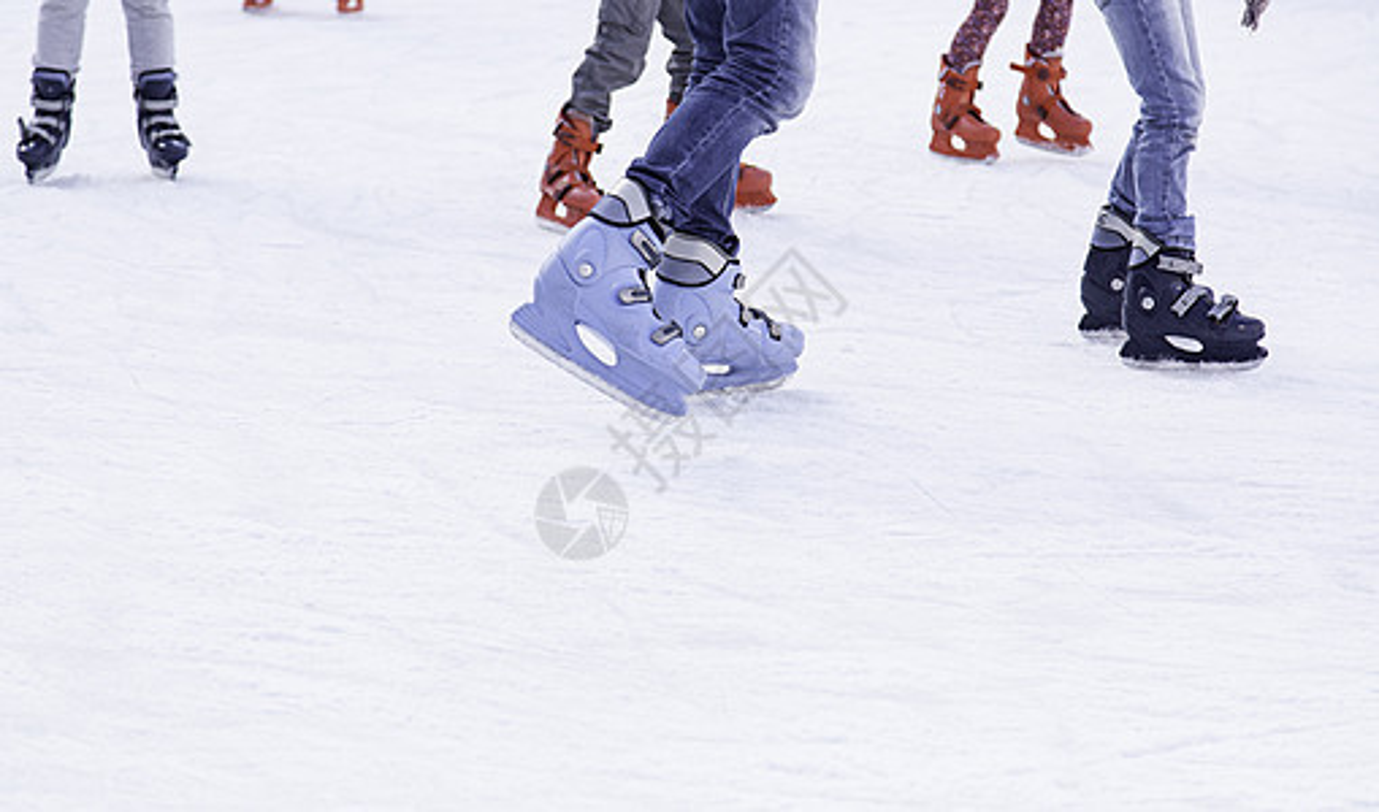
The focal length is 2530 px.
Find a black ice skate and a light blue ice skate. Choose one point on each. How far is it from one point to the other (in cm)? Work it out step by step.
Black ice skate: pixel (1185, 318), depth ~ 425.2 cm
Light blue ice skate: pixel (610, 309), depth ~ 364.6 cm
Gap across the image ~ 94.7 cm
Depth gap = 425.2 - 364.6 = 60.6 cm
Straight-line distance = sqrt(gap across the image**2 + depth gap**2) = sqrt(94.7**2 + 60.6**2) = 112.4 cm
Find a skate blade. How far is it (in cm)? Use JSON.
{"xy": [586, 372], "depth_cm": 368.4}
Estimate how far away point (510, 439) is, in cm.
372.0
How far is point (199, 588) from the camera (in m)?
3.15
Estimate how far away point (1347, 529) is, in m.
3.52
